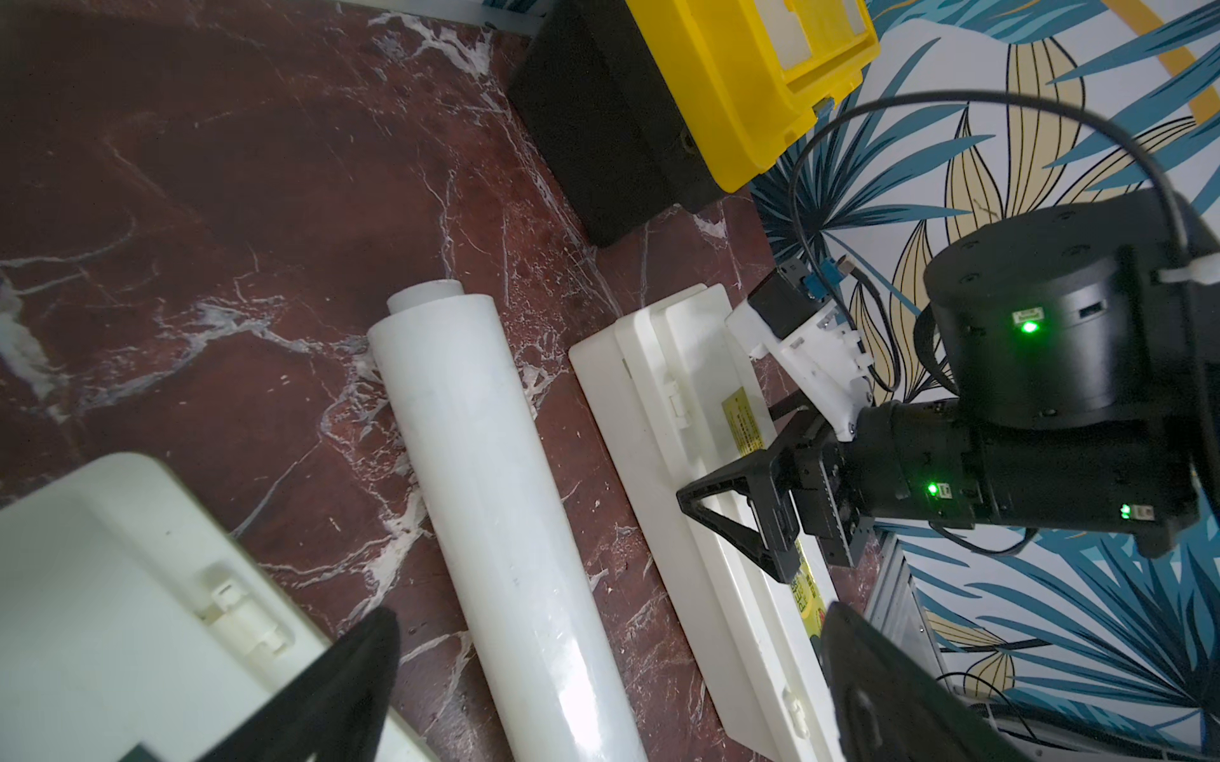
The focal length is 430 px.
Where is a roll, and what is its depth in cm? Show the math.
Pixel: (442, 355)
Opposite edges: (442, 553), (564, 511)
Size in pixels = √((564 − 442)² + (553 − 511)²) = 129 px
Physical size ≈ 6.5 cm
Depth = focal length × physical size ÷ size in pixels = 430 × 6.5 ÷ 129 = 21.7 cm
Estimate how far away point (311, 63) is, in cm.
25.4
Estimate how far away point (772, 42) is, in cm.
24.8
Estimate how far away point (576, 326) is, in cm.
34.6
